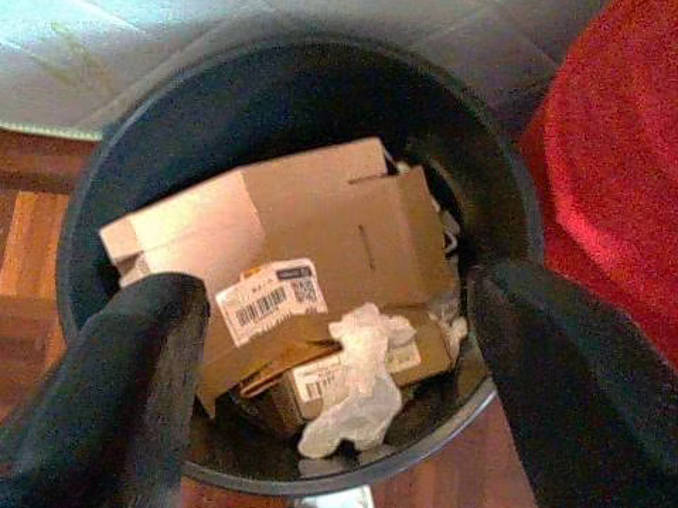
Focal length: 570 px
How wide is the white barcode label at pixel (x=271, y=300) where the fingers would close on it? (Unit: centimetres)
Roughly 4.8 centimetres
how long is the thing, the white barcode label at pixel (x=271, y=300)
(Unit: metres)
Roughly 0.078 metres
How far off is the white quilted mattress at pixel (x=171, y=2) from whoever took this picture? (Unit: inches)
Roughly 15.1 inches
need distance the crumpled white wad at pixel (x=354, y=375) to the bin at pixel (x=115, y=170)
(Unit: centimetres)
Roughly 22.4 centimetres
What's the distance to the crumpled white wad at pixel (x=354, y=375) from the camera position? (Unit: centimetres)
Roughly 40.6 centimetres
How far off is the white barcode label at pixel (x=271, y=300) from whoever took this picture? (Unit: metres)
Roughly 0.441 metres
